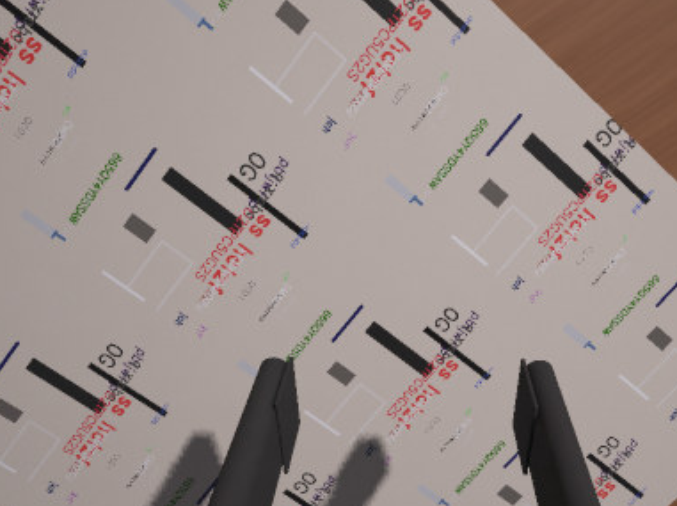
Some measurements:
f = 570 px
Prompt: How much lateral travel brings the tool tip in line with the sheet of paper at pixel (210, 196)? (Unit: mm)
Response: The arm's lateral step to align the jaws with the sheet of paper is 53 millimeters to the left.

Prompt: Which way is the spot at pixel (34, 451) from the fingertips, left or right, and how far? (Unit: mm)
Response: With respect to the gripper tips, the lateral displacement of the spot at pixel (34, 451) is 111 millimeters to the left.

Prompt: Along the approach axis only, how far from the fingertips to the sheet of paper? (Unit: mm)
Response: Along the gripper's pointing direction, the sheet of paper lies ahead of the fingertips by 57 millimeters.

